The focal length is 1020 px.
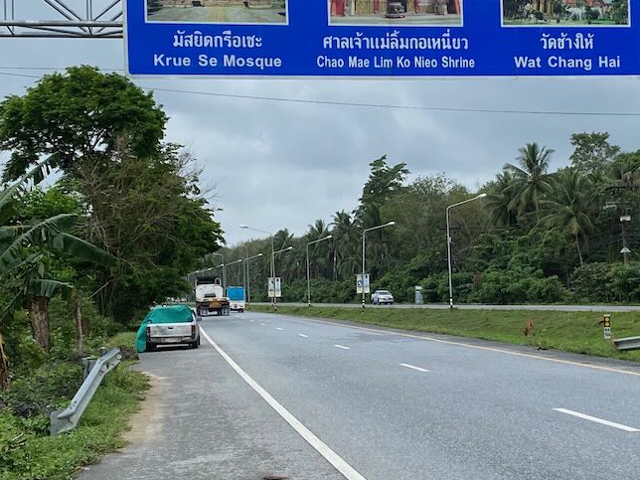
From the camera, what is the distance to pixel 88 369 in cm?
1826

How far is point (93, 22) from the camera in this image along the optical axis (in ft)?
54.8

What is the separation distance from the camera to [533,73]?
16630mm

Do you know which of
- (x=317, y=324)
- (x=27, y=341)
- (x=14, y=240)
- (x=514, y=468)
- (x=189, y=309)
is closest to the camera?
(x=514, y=468)

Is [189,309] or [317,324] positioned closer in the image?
[189,309]

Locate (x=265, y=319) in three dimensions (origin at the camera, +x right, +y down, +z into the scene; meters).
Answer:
(-3.90, 5.83, 75.89)

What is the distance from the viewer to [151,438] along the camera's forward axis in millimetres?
13305

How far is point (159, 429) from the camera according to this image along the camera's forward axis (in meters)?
14.2

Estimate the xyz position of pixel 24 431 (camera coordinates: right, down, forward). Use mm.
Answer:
(-3524, 2307, 12738)

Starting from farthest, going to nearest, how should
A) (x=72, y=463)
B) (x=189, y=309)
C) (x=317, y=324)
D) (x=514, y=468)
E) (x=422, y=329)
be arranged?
(x=317, y=324) > (x=422, y=329) > (x=189, y=309) > (x=72, y=463) > (x=514, y=468)

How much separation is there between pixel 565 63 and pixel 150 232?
26749mm

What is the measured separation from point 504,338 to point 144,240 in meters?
15.8

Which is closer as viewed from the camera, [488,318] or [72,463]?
[72,463]

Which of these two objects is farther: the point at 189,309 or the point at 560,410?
the point at 189,309

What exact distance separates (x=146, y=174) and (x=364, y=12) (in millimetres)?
26035

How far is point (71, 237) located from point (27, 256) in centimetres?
76

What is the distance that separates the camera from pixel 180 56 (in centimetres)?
1640

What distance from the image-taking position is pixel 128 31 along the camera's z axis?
16375 millimetres

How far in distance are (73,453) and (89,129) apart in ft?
123

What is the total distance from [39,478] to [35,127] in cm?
3875

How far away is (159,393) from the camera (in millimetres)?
19909

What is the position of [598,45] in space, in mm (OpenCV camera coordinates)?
(4643, -3256, 16715)

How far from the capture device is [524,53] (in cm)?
1663
